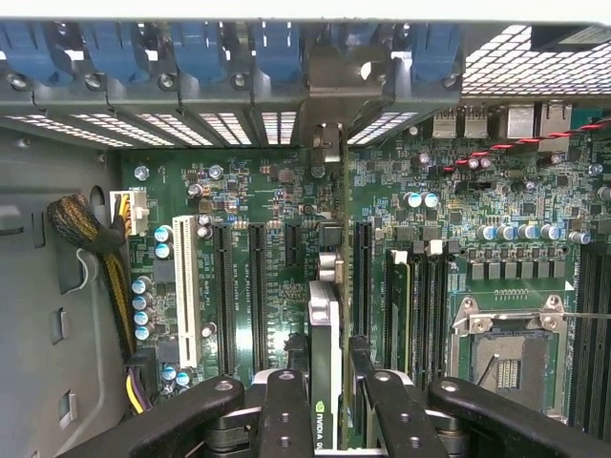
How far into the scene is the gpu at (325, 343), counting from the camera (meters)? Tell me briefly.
Seen from the camera, the gpu at (325, 343) lies at a depth of 0.147 meters.
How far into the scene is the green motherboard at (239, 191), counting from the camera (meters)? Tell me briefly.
Seen from the camera, the green motherboard at (239, 191) lies at a depth of 0.217 meters.
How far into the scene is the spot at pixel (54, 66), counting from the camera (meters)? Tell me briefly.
Seen from the camera, the spot at pixel (54, 66) lies at a depth of 0.094 meters.
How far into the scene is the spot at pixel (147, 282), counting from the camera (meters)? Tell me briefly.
Seen from the camera, the spot at pixel (147, 282) lies at a depth of 0.216 meters.
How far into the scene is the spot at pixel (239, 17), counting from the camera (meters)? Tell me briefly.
Seen from the camera, the spot at pixel (239, 17) lies at a depth of 0.067 meters.
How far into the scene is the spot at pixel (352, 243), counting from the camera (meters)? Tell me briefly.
Seen from the camera, the spot at pixel (352, 243) lies at a depth of 0.222 meters.
